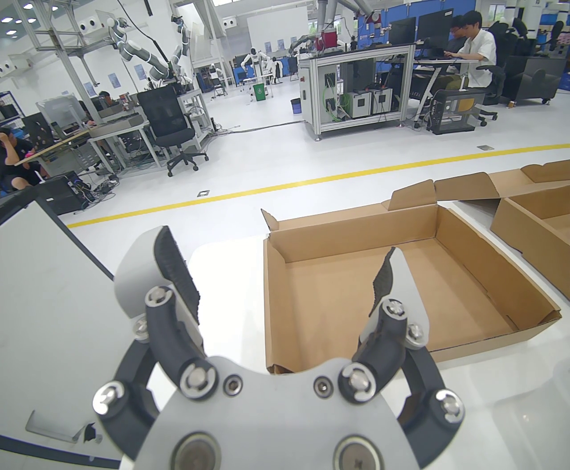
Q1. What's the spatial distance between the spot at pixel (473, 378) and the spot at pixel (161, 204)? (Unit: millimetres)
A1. 2652

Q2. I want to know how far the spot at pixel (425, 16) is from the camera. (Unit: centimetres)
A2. 216.6

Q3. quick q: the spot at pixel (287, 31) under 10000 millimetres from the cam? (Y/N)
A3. Y.

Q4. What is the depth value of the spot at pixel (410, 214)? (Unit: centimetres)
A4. 37.6

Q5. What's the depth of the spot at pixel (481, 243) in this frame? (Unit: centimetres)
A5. 29.3

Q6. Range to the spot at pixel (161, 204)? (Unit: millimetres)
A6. 2330

